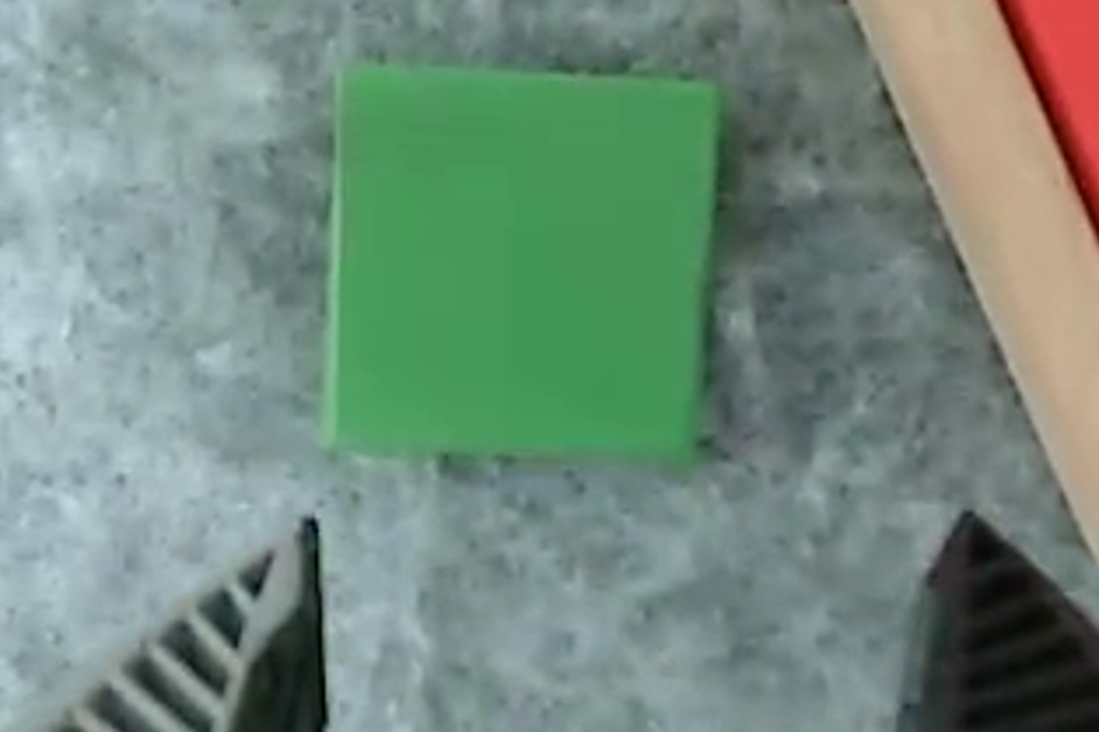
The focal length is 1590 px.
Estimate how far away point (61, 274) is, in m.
0.145
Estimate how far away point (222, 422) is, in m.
0.147
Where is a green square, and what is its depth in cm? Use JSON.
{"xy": [523, 264], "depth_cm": 13.5}
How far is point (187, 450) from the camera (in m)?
0.147
